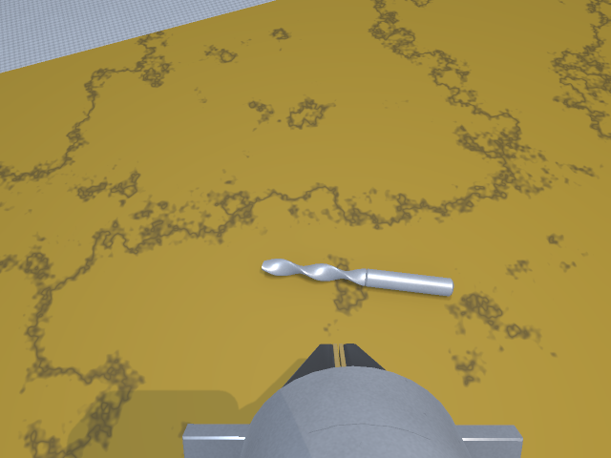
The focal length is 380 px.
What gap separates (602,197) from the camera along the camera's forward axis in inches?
10.28

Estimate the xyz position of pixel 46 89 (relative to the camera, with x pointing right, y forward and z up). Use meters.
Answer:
(-0.214, 0.318, 0.116)

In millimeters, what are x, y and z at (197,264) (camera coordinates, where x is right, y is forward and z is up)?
(-68, 241, -22)

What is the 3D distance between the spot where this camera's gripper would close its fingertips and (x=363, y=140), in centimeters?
17.0

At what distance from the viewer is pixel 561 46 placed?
1.098 ft

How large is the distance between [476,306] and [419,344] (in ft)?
0.140

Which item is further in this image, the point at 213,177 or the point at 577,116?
the point at 577,116

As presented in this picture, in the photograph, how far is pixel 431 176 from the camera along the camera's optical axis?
27.1cm

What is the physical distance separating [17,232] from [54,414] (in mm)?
124

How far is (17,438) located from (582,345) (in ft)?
1.004

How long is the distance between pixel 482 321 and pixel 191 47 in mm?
318

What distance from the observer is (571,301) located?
0.744 feet

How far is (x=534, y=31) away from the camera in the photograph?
13.57 inches

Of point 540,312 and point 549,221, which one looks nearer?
point 540,312

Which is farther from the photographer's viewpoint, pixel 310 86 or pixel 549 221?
pixel 310 86

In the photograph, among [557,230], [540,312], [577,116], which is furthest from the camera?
[577,116]

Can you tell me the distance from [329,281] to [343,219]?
4.5 centimetres

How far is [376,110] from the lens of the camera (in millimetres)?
302

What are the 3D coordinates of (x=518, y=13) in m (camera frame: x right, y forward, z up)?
(0.198, 0.357, 0.200)

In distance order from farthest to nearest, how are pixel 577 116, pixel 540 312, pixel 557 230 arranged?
pixel 577 116
pixel 557 230
pixel 540 312

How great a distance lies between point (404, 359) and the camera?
0.213 meters

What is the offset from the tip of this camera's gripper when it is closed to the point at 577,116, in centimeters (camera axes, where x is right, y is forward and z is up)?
(19.5, 12.7, 13.9)

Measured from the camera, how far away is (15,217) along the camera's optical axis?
10.23 inches

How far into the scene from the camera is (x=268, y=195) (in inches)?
10.45

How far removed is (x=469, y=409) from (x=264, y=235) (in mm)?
152

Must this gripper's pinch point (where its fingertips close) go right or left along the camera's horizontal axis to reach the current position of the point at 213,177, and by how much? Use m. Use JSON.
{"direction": "left", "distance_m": 0.080}
